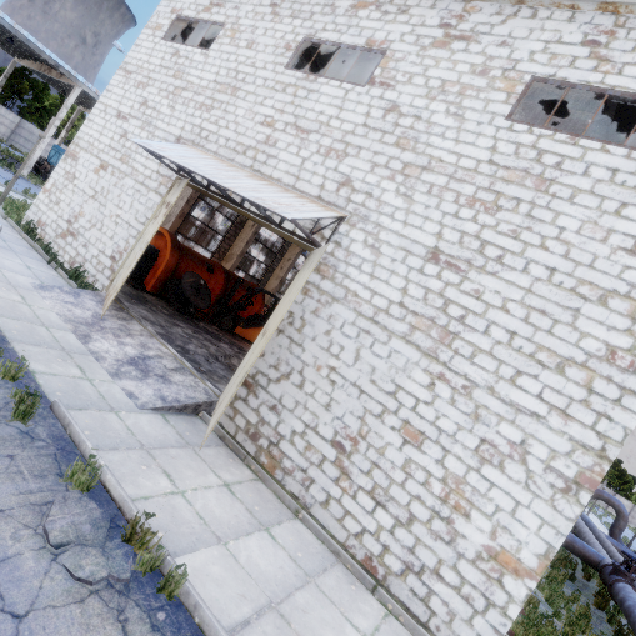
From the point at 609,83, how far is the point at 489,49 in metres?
2.53

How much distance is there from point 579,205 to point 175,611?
8126mm

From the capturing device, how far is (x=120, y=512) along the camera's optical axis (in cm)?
483

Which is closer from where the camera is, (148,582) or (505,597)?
(148,582)

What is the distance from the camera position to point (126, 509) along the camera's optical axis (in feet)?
15.8

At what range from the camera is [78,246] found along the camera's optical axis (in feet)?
43.2

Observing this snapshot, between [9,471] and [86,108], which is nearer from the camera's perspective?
[9,471]

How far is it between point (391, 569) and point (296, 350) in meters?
4.28

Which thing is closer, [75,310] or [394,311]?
[394,311]

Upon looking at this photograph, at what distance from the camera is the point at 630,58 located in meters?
6.99

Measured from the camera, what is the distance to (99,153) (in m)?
14.1

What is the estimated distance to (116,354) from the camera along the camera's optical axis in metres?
8.87

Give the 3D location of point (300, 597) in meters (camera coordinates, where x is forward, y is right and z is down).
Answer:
(5.22, -0.22, 3.62)

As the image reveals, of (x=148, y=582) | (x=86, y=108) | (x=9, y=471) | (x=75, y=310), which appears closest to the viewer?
(x=148, y=582)

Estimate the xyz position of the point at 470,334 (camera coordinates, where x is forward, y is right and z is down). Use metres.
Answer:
(7.02, 2.72, 0.29)

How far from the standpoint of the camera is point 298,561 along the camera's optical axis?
19.4 feet

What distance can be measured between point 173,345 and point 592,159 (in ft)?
33.3

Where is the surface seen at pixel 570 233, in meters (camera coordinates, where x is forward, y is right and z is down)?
(6.70, 4.33, -1.46)

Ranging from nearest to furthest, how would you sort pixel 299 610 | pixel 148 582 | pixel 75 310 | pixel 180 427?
pixel 148 582 → pixel 299 610 → pixel 180 427 → pixel 75 310

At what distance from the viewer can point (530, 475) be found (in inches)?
240

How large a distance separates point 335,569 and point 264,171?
29.0ft

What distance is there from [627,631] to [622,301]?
1071 cm

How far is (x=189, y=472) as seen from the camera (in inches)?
253
